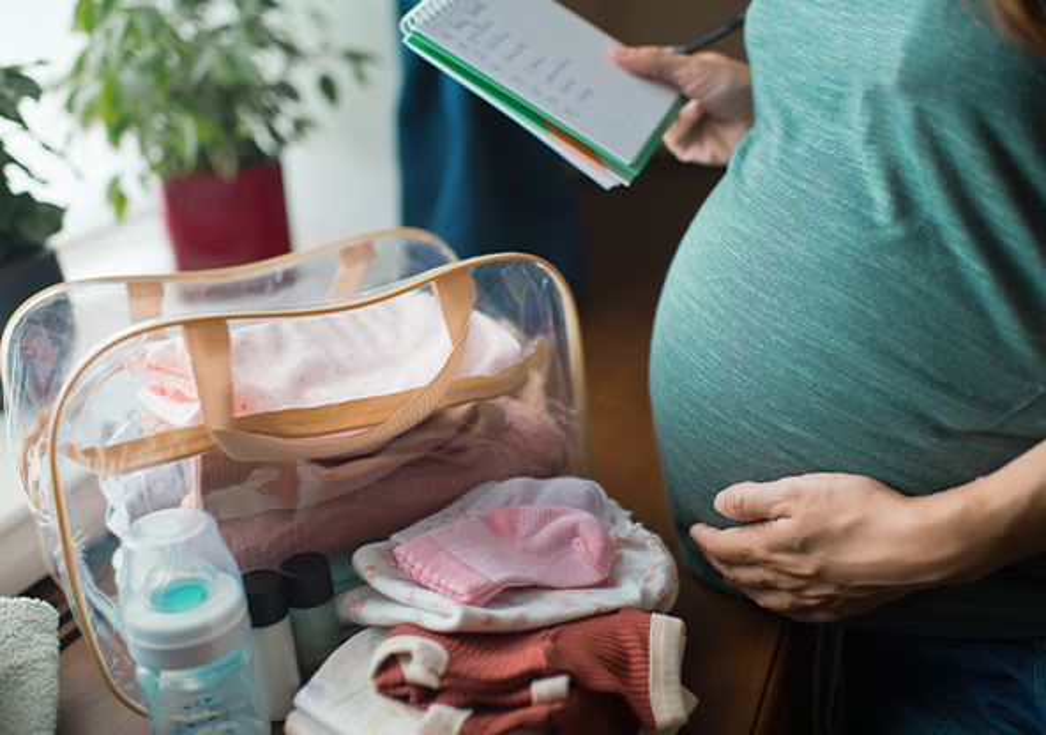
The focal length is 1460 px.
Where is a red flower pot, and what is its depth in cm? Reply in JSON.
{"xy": [227, 218], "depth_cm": 140.9}
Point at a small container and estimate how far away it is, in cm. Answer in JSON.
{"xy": [272, 640], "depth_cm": 85.7}
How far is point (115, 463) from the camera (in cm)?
86.2
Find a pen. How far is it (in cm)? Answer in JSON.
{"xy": [711, 36], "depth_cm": 111.6}
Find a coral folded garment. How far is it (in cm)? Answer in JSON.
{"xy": [322, 359], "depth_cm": 93.4}
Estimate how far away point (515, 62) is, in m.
1.008
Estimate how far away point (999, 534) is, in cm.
81.2
